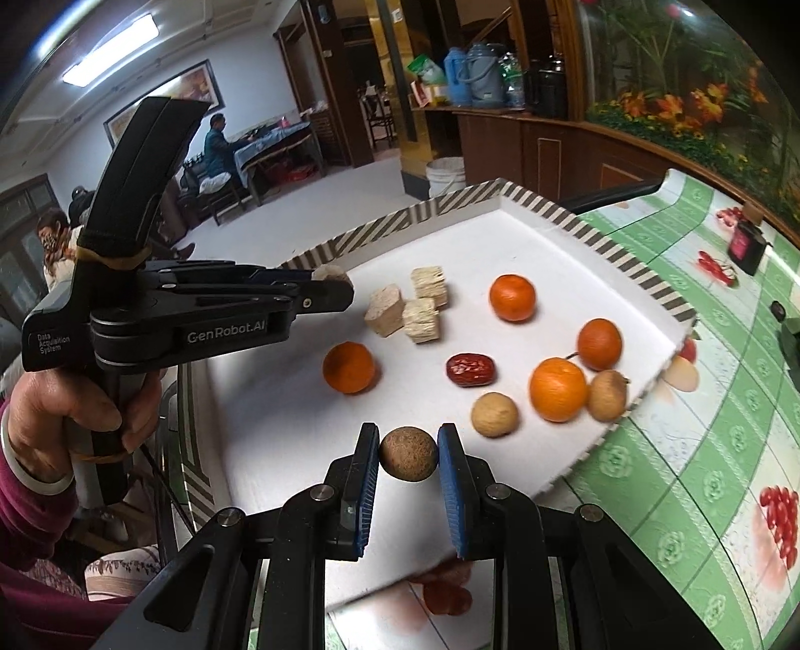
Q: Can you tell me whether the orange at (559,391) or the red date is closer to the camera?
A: The orange.
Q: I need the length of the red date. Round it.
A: 3 centimetres.
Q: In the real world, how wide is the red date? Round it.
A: 2 centimetres.
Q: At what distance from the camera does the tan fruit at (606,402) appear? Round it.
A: 13 centimetres.
